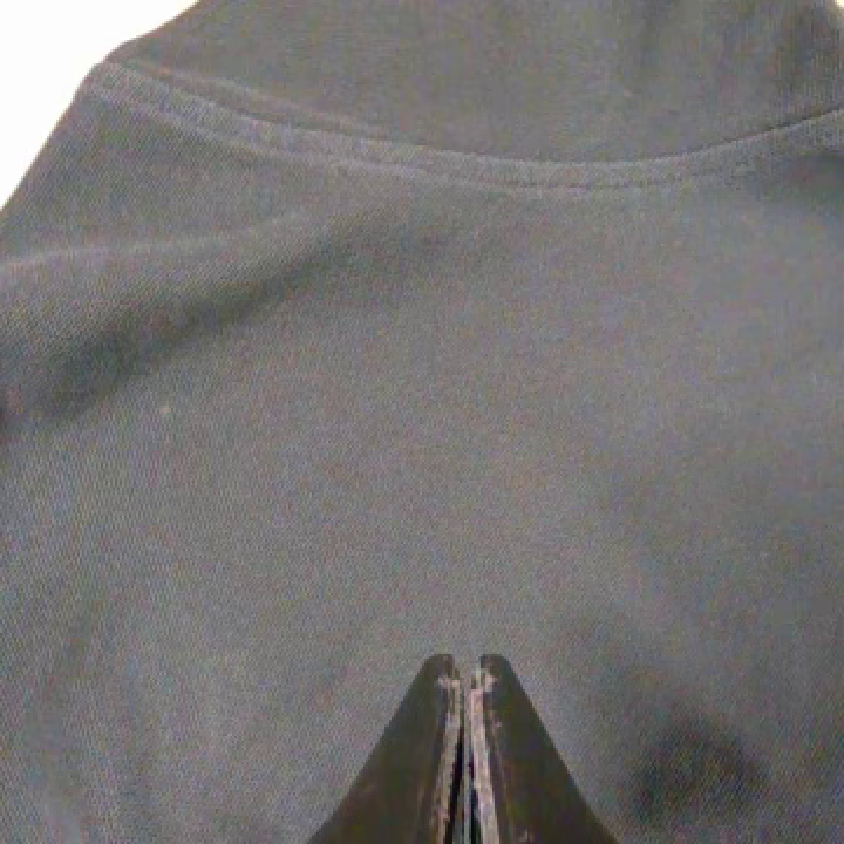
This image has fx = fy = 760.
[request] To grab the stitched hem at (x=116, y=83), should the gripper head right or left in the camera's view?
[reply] left
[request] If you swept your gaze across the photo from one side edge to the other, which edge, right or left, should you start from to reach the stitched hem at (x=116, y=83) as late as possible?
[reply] right
